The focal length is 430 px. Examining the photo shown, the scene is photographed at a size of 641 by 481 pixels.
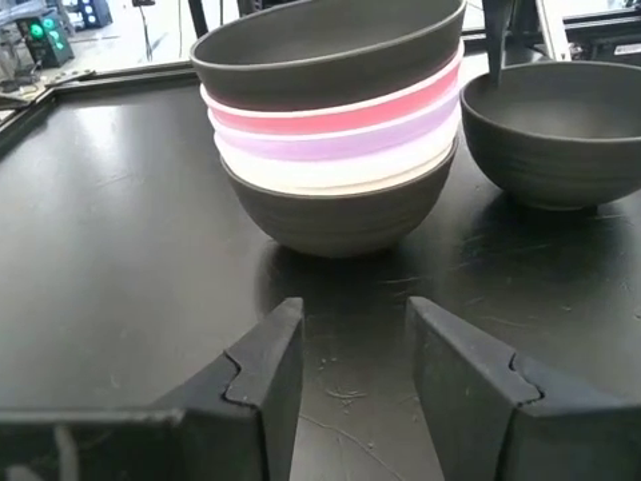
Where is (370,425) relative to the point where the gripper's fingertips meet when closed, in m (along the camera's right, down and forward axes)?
(0.015, 0.069, 0.098)

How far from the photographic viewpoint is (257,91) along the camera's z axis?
0.637 ft

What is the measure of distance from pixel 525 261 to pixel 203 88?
0.227 meters

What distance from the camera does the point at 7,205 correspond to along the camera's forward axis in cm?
41.4

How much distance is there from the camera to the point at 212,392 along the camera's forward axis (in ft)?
0.199

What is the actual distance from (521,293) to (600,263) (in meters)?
0.062

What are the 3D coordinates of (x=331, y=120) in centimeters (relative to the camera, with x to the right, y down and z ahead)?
(0.5, -5.4, 19.6)

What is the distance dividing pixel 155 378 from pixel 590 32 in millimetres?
773

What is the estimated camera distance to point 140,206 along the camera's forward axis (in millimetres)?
389

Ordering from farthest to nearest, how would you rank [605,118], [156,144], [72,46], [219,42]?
[72,46]
[156,144]
[605,118]
[219,42]

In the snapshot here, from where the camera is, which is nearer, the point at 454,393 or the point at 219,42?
the point at 454,393

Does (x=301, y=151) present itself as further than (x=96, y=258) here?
No

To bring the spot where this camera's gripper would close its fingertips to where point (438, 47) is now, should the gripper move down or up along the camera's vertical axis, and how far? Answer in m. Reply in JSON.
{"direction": "up", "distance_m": 0.104}

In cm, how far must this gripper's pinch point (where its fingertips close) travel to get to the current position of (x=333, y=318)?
15.7

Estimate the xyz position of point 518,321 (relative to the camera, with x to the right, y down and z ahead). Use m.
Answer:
(0.114, 0.047, 0.249)

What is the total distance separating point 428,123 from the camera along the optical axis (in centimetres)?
20.8

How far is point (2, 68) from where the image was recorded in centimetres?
371.2

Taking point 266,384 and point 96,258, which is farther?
point 96,258

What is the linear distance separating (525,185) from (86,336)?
0.304 m

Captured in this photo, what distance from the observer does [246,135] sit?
216 mm

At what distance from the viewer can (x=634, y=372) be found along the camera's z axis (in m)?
0.216

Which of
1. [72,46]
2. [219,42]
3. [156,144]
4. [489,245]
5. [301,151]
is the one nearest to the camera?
[301,151]

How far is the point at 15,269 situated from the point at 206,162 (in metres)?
0.194

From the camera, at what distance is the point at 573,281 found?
0.269 meters

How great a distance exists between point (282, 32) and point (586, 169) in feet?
0.707

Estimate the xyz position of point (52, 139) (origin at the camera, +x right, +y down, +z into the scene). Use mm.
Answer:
(-336, -126, 536)

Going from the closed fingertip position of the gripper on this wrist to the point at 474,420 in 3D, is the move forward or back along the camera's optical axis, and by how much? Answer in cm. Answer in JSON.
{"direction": "back", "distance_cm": 4.0}
